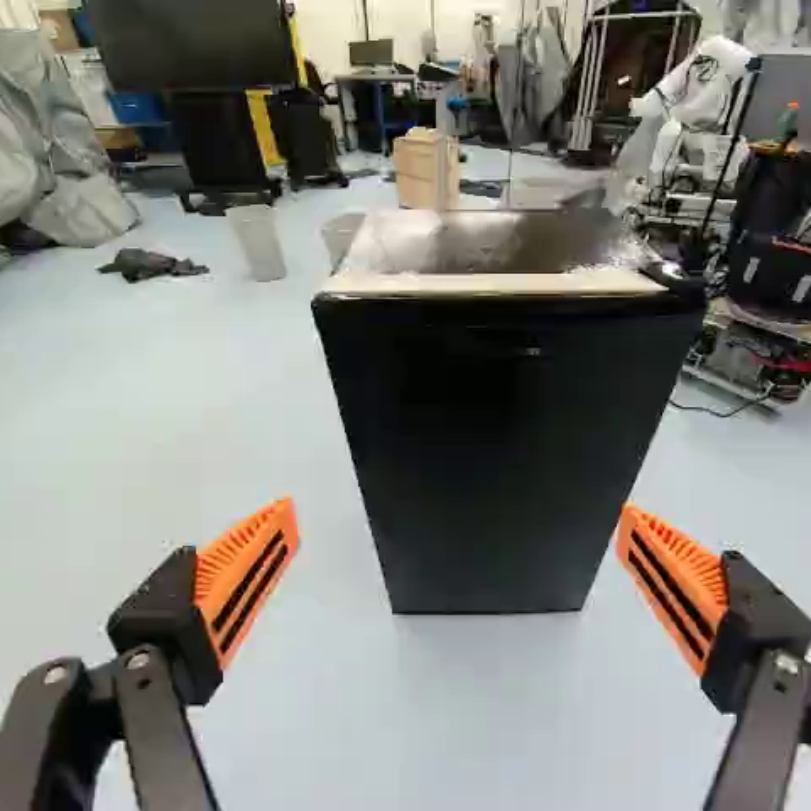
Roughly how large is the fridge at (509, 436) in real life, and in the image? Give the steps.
Actual span ≈ 87.6 cm
Edge pixels: (507, 212), (511, 614)
Apparent span = √((511 - 507)² + (614 - 212)²) = 402 px
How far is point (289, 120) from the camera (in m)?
4.337
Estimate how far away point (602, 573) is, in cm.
108.8
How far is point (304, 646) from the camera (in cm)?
94.3
